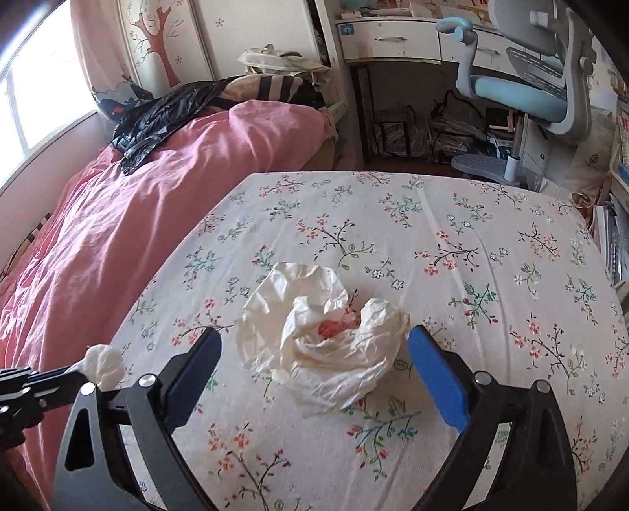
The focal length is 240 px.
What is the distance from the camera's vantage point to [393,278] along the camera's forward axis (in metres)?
0.175

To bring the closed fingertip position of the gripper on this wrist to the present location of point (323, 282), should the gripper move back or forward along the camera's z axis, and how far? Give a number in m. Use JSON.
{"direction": "forward", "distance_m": 0.021}

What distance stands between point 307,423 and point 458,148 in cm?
136.1

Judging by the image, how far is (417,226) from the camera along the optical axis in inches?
8.14

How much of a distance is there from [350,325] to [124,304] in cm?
23.8

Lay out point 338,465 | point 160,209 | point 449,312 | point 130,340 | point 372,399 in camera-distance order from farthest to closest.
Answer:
point 160,209 → point 130,340 → point 449,312 → point 372,399 → point 338,465

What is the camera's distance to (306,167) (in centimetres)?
50.5

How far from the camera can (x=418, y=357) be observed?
0.098m

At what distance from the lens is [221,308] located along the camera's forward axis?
0.185m

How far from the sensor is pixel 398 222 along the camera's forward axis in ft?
0.706

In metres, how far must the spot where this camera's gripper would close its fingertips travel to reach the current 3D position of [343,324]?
0.016

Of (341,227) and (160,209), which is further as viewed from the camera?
(160,209)

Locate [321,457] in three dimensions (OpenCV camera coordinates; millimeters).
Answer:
(4, 106, 102)

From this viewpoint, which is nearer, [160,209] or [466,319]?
[466,319]

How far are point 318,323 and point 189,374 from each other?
0.073 metres

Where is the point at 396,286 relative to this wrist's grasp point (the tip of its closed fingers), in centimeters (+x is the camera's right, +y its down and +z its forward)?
(5.9, -2.0, 4.1)

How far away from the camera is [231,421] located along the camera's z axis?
0.400ft

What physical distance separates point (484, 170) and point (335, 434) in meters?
0.967

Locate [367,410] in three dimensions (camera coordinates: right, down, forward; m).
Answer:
(0.030, 0.083, 0.116)

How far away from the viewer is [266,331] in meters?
0.138

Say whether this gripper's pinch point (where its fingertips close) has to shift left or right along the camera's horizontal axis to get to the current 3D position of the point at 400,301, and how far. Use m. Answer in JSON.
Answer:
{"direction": "right", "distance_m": 0.059}

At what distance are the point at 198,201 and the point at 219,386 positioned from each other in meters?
0.250

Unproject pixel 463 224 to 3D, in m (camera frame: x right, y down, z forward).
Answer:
(0.142, -0.038, 0.197)

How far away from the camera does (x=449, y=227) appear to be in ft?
0.650

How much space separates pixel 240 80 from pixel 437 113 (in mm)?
1101

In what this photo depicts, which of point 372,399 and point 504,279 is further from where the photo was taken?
point 504,279

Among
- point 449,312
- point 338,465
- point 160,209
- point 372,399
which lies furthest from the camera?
point 160,209
